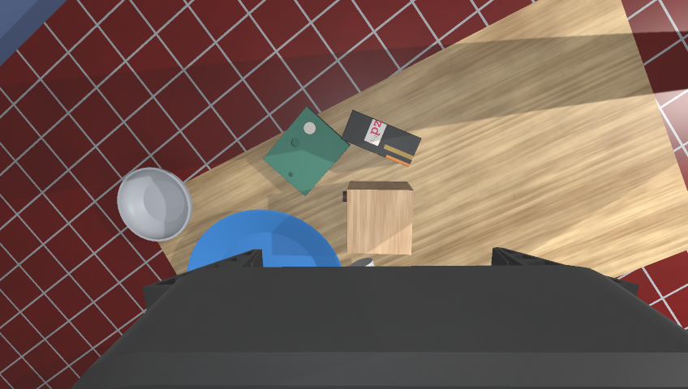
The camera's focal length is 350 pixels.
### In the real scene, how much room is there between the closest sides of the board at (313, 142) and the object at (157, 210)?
Approx. 108 millimeters.

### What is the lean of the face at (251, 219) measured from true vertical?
Approx. 63 degrees.

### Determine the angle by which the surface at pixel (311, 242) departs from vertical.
Approx. 63 degrees.

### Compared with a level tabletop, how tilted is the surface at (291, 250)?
Approx. 0 degrees.

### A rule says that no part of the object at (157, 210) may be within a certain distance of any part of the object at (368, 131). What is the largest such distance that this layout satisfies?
Approx. 213 millimeters.

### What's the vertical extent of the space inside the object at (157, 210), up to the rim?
Approx. 23 millimeters.

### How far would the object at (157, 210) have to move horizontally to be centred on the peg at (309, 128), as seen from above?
Approx. 230 millimeters.

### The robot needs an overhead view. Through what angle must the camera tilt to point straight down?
Approx. 11 degrees.

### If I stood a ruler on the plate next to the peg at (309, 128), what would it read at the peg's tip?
Approx. 10 millimeters.

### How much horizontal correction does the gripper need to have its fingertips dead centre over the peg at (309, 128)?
Approx. 98 millimeters.

